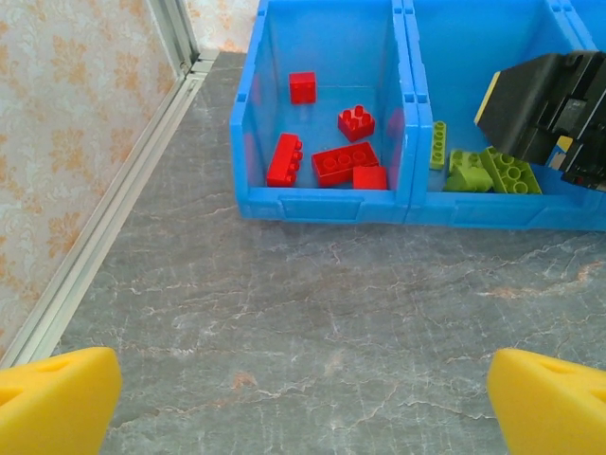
The tray @ (322, 203) — depth in mm?
330 mm.

What left-right shift would put the TCP in line with the metal frame rail @ (124, 199) in mm?
201 mm to the left.

What forward distance along the gripper's pointing direction separates the fingertips from the metal frame rail @ (124, 199) in mm?
315 mm.

Should you shift left or right to be lined up with the tray @ (322, 203)?
Right.

